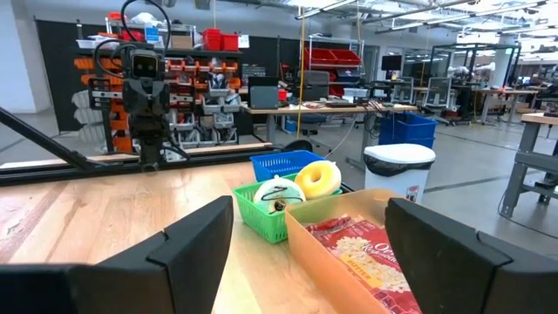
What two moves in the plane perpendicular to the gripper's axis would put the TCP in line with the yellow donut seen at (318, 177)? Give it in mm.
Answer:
right by 54 mm; down by 145 mm
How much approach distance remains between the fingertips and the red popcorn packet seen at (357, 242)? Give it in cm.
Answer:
21.1 cm
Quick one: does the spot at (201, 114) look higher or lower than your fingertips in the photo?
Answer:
higher
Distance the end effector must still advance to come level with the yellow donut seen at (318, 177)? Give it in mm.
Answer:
348 mm
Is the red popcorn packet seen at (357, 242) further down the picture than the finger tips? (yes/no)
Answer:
yes
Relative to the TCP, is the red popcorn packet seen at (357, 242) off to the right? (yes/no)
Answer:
yes
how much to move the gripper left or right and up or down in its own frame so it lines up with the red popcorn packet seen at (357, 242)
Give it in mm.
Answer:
right by 90 mm; down by 177 mm
